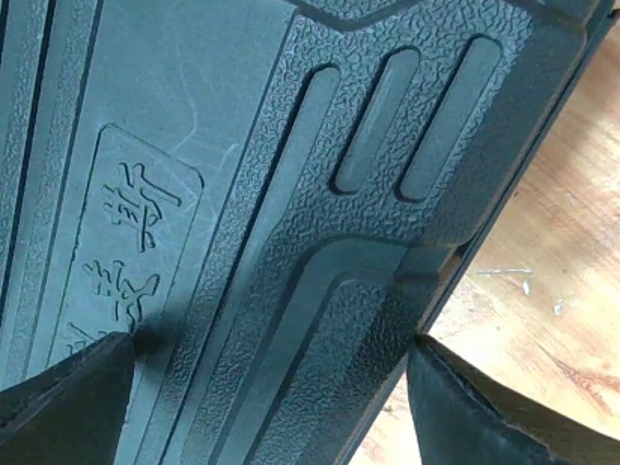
Would the spot at (560,48) be more than 20 centimeters from the camera in this shot?
Answer:
Nope
Checking: how far is the spot at (288,310) from my camera right now? Round it.
Answer:
Roughly 13 centimeters.
camera to the spot at (480,453) distance pls
Round it.
Answer:
Looks like 9 centimeters.
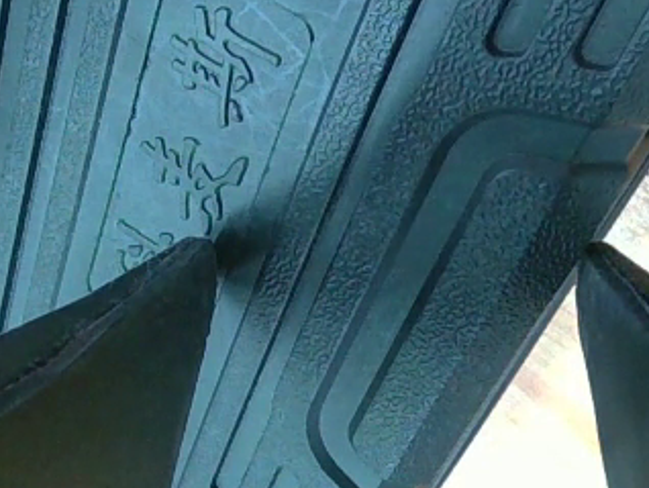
Would the spot at (615,17) be more than 20 centimeters from the camera in this shot?
Answer:
Nope
Checking: how far is the spot at (323,309) from my camera right now? Round it.
Answer:
Roughly 14 centimeters.
camera to the spot at (133,190) distance pls
Round it.
Answer:
Looks like 16 centimeters.
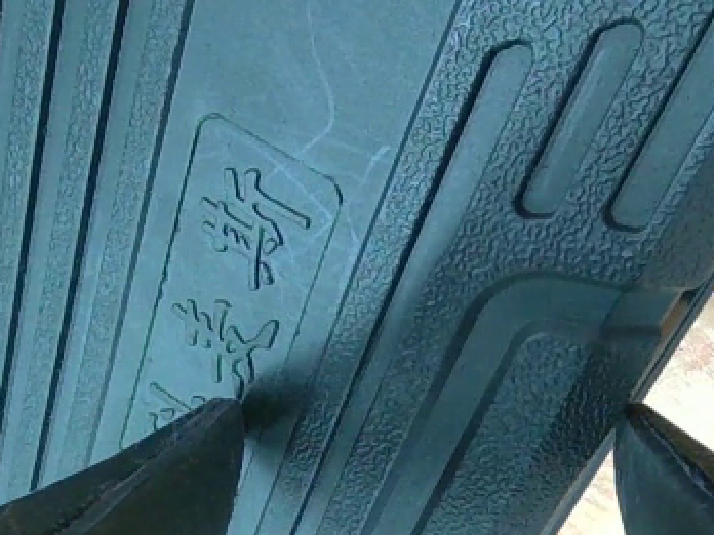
Would the spot at (68,19) be more than 30 centimeters from the camera in this shot?
Answer:
Nope
Checking: how far is the spot at (35,363) from my camera right now? Round it.
Answer:
Roughly 18 centimeters.
camera to the spot at (390,249) distance pls
Round it.
Answer:
Looks like 13 centimeters.
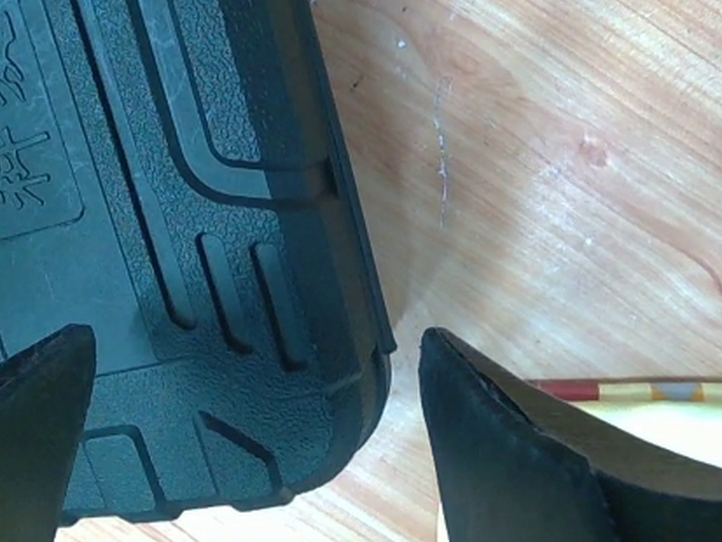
Would the spot at (327,93) be more than 12 centimeters from the camera in this shot?
Answer:
Yep
Checking: how far is the spot at (215,534) from my camera right now? Round it.
Answer:
Roughly 25 centimeters.
camera to the spot at (222,451) distance pls
Round it.
Answer:
Looks like 17 centimeters.
